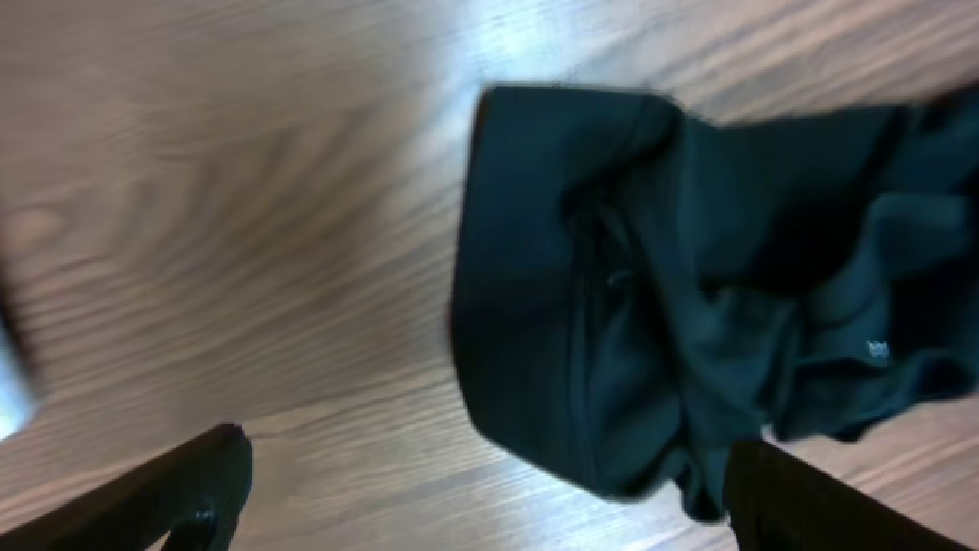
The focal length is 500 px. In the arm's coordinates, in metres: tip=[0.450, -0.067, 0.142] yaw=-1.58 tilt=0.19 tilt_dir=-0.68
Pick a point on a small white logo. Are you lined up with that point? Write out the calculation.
Small white logo: at (878, 349)
Where the gripper would land: (452, 254)
Offset right in the picture: about 0.145 m
Offset up in the picture: about -0.015 m
Picture right, in the arm's axes = (cos(yaw), sin(yaw)) = (cos(-1.58), sin(-1.58)) = (-0.009, -1.000)
Picture up, in the arm's axes = (-sin(yaw), cos(yaw)) = (1.000, -0.009)
Move = offset right * picture right + offset up * picture up = 0.145 * (-0.009, -1.000) + (-0.015) * (1.000, -0.009) = (-0.016, -0.145) m
Goal = tip + move = (0.450, -0.067) + (-0.016, -0.145) = (0.434, -0.212) m
Distance to move = sqrt((-0.016)^2 + (-0.145)^2) = 0.146 m
Lined up (within 0.02 m)? 0.146 >= 0.02, so no
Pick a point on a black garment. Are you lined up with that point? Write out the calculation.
Black garment: at (728, 222)
Where the gripper would land: (452, 254)
Offset right in the picture: about 0.120 m
Offset up in the picture: about 0.019 m
Picture right, in the arm's axes = (cos(yaw), sin(yaw)) = (cos(-1.58), sin(-1.58)) = (-0.009, -1.000)
Picture up, in the arm's axes = (-sin(yaw), cos(yaw)) = (1.000, -0.009)
Move = offset right * picture right + offset up * picture up = 0.120 * (-0.009, -1.000) + 0.019 * (1.000, -0.009) = (0.018, -0.120) m
Goal = tip + move = (0.450, -0.067) + (0.018, -0.120) = (0.468, -0.187) m
Distance to move = sqrt(0.018^2 + (-0.120)^2) = 0.121 m
Lined up (within 0.02 m)? 0.121 >= 0.02, so no
